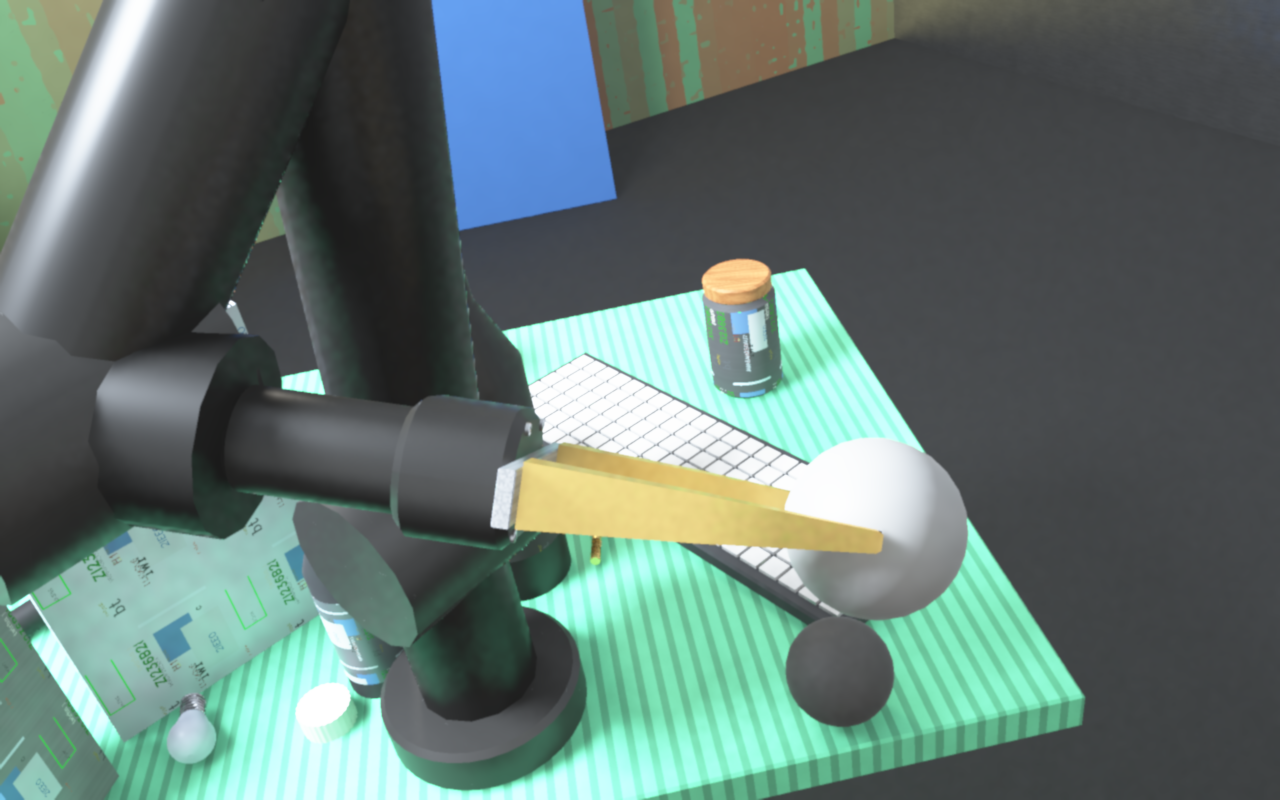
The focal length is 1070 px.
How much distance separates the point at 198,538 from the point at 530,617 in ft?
0.771

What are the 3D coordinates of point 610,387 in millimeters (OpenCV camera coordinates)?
(-28, -12, 1008)

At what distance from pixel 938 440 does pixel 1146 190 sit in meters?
1.179

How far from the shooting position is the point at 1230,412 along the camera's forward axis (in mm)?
1949

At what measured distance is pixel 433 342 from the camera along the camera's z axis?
1.684 feet

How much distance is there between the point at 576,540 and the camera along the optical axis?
0.860 metres

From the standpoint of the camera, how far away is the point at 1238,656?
1508 millimetres

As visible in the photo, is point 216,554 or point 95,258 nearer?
point 95,258

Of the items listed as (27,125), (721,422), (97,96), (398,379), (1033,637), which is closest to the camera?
(97,96)

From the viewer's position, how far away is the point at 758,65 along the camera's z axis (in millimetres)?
3834

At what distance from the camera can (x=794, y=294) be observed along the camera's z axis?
113.7cm

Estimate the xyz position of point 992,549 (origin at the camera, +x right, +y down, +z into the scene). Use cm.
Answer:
(57.5, 24.4, 175.2)

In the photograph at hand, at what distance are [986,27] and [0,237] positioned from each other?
3104 mm

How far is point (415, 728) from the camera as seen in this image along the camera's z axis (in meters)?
0.679

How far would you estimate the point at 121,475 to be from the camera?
0.377 m

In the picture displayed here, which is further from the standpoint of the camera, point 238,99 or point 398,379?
point 398,379

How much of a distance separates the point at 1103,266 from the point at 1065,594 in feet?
3.512

